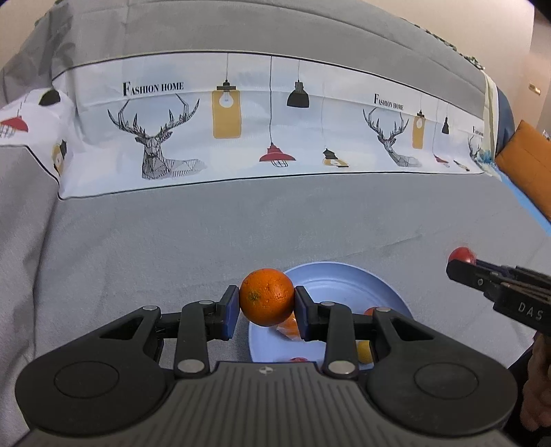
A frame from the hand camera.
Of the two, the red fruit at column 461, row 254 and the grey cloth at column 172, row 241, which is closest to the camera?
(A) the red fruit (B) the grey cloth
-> A
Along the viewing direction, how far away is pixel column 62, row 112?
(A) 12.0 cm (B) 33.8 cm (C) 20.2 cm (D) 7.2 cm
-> B
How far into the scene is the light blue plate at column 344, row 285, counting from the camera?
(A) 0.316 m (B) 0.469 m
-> A
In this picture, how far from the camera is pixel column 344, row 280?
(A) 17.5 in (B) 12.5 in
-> B
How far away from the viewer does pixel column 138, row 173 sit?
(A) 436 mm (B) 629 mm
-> A
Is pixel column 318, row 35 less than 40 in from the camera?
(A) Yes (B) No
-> A
